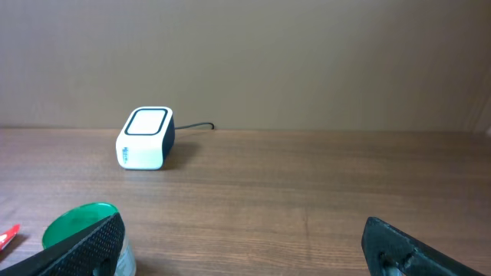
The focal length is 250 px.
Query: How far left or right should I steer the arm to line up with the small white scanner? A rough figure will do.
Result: Left: 0.18 m.
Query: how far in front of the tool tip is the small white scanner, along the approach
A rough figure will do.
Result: 0.35 m.
